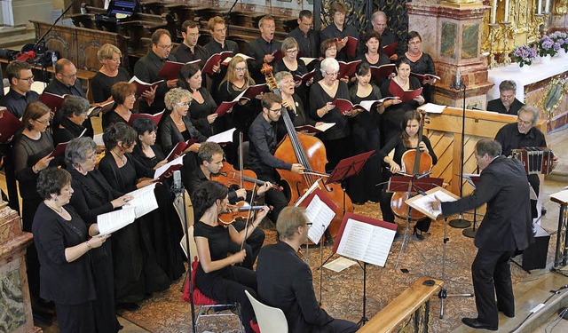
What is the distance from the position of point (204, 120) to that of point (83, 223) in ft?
6.84

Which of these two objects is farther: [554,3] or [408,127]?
[554,3]

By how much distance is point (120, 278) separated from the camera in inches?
230

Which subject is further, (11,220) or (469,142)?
(469,142)

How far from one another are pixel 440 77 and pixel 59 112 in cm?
445

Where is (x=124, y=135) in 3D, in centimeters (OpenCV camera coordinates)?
(-112, -22, 562)

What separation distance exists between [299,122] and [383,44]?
2.01m

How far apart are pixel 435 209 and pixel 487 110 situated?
2.62 meters

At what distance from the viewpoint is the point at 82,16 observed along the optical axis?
11992mm

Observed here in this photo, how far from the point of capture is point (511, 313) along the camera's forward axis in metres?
5.93

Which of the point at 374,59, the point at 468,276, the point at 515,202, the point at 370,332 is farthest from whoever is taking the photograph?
the point at 374,59

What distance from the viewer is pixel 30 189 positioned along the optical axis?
18.7 feet

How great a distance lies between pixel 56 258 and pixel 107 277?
0.56 meters

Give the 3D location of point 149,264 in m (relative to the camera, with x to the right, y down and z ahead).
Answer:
(-1.02, 0.74, 6.07)

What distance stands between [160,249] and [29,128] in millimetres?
1370

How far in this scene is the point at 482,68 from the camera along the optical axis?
884 centimetres

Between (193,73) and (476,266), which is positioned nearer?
(476,266)

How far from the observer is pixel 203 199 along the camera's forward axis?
514 centimetres

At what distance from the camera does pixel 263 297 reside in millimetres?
4688

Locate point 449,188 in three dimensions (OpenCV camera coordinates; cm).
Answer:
(162, 22, 786)

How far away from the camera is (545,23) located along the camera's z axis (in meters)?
10.9

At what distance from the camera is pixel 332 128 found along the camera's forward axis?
7.62m

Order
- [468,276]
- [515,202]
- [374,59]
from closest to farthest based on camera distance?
[515,202]
[468,276]
[374,59]
